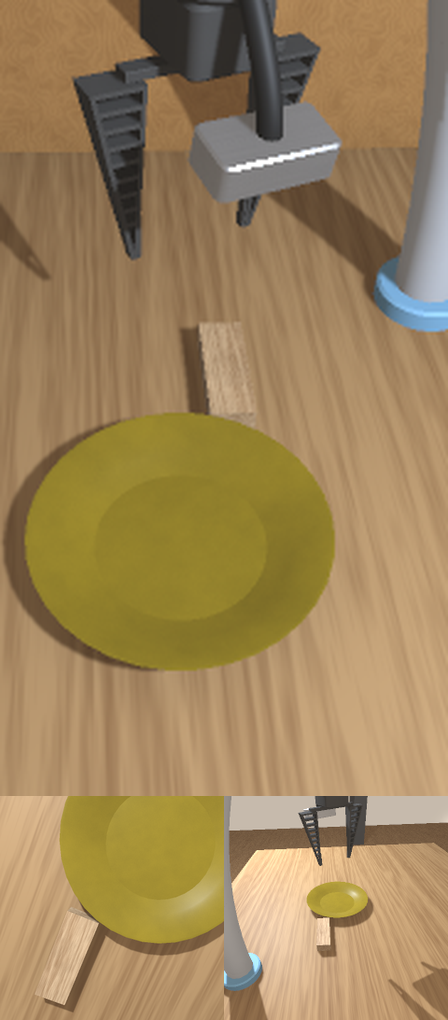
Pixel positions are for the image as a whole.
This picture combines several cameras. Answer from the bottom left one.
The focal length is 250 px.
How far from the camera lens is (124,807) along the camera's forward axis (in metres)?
0.264

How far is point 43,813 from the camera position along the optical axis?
27.1cm

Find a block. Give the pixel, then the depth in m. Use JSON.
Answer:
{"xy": [66, 956], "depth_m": 0.276}

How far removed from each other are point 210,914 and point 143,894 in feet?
0.254

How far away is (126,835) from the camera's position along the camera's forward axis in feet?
0.884

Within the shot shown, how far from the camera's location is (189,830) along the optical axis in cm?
26.7

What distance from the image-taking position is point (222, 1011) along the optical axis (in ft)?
1.017

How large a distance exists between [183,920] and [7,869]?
0.206m

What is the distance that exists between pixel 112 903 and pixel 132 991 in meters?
0.117

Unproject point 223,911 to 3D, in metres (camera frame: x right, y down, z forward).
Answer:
(0.123, 0.004, 0.264)

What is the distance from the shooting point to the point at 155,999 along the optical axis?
30.9cm

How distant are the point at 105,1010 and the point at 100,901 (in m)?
0.144

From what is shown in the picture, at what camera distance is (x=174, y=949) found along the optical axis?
29.6cm

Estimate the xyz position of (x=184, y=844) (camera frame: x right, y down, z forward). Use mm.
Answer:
(81, -70, 270)

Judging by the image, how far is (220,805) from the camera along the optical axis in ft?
0.842

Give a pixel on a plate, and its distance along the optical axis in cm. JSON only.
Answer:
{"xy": [162, 860], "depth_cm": 27.3}
